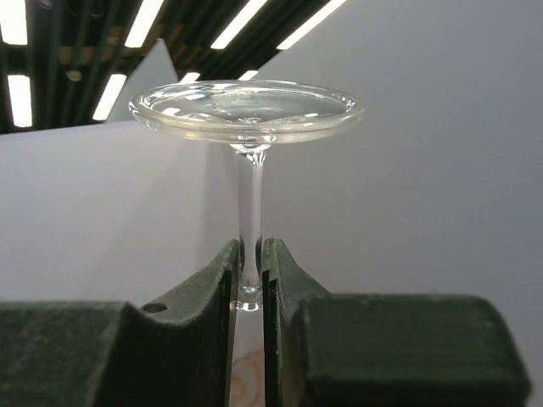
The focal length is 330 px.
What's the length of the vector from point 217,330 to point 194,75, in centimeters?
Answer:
380.3
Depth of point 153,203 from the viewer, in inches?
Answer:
32.3
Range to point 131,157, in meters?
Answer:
0.806
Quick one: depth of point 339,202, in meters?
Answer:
0.665
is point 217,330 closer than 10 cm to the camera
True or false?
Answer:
true
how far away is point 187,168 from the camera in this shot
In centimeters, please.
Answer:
88.1
